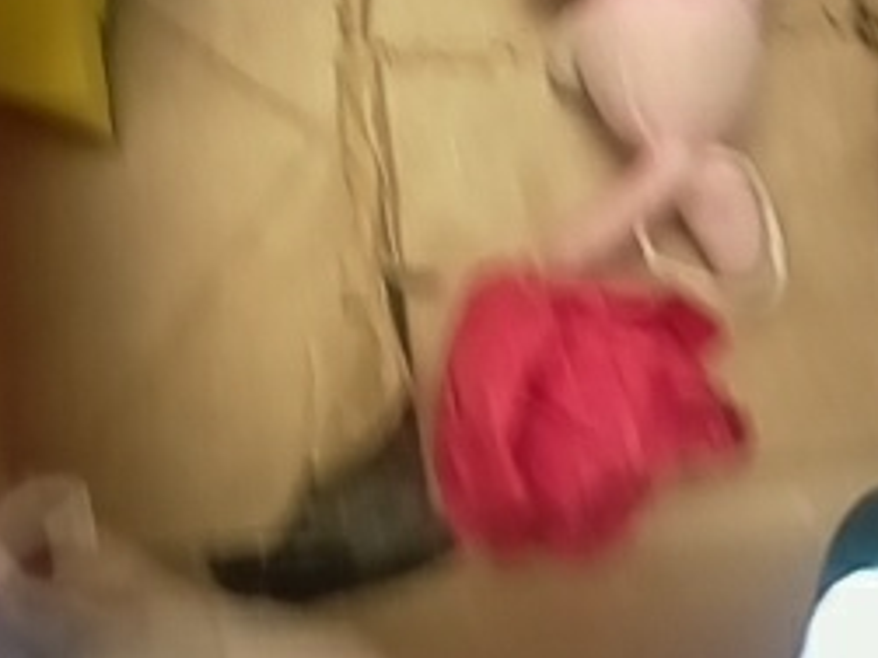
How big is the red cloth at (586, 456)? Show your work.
True size ~ 4.8 cm
Opposite edges: (570, 559), (614, 282)
Apparent size = sqrt((614 - 570)**2 + (559 - 282)**2) = 280 px
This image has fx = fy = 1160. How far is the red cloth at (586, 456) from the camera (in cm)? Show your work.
Depth = focal length * true size / apparent size = 1160 * 4.8 / 280 = 19.9 cm
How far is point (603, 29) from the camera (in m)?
0.209
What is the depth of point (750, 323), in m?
0.231
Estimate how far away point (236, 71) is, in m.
0.238
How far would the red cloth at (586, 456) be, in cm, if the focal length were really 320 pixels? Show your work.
Depth = focal length * true size / apparent size = 320 * 4.8 / 280 = 5.5 cm
